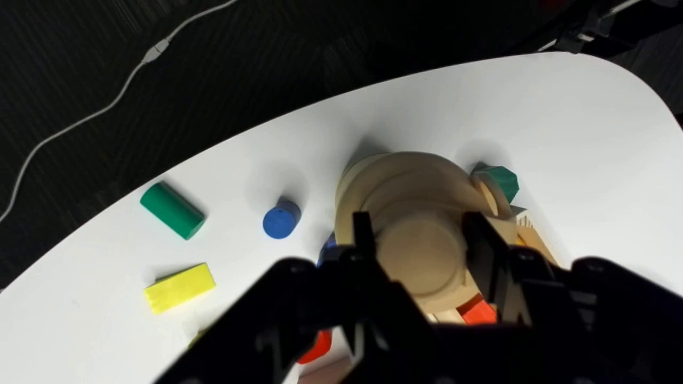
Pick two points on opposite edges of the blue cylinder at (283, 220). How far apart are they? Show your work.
True size ≈ 2.8 cm
Edges: (270, 209), (293, 229)
Size in pixels = √((293 − 270)² + (229 − 209)²) = 30 px
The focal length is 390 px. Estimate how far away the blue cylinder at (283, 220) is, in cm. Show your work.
Depth = focal length × true size / size in pixels = 390 × 2.8 / 30 = 36.4 cm
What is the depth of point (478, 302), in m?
0.385
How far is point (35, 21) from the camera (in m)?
1.137
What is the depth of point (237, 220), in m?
0.423
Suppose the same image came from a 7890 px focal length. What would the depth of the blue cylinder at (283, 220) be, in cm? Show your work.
Depth = focal length × true size / size in pixels = 7890 × 2.8 / 30 = 736.4 cm
